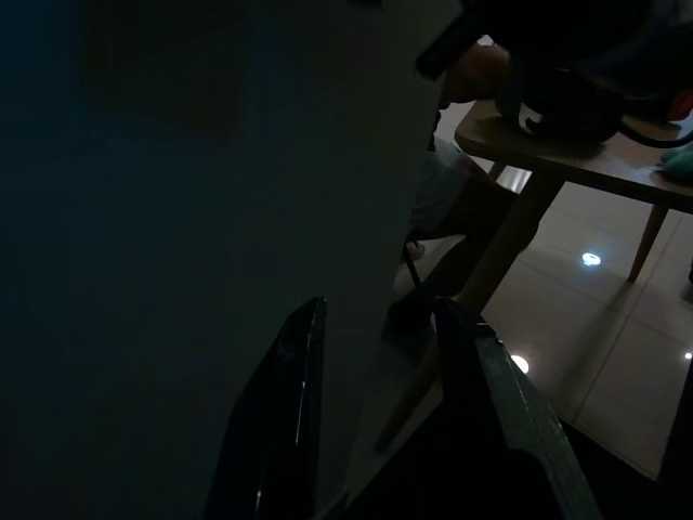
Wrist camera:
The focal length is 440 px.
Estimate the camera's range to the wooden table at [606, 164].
551 mm.
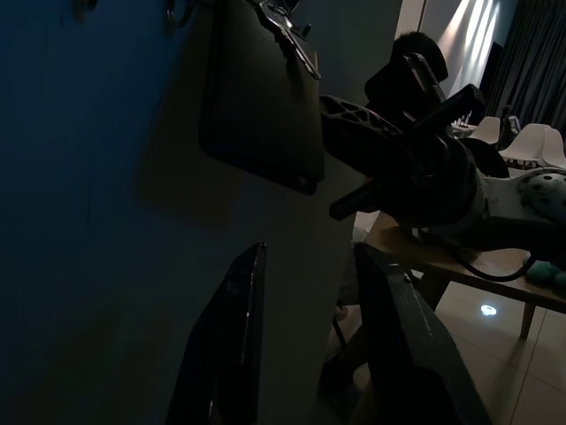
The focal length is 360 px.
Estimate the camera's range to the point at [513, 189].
281 mm.
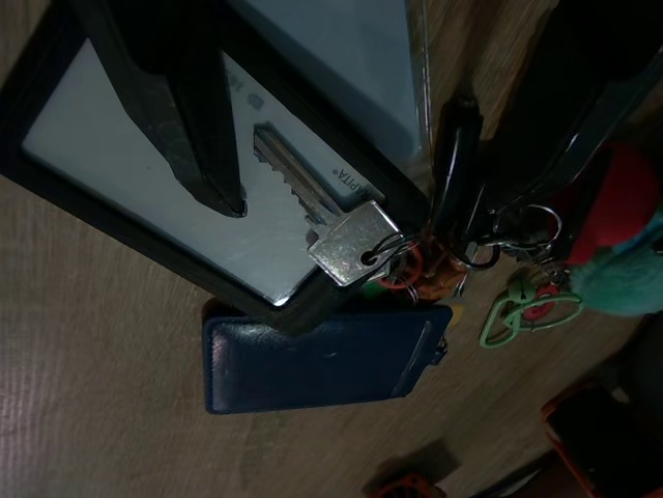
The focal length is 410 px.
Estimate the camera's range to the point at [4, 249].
129 mm.
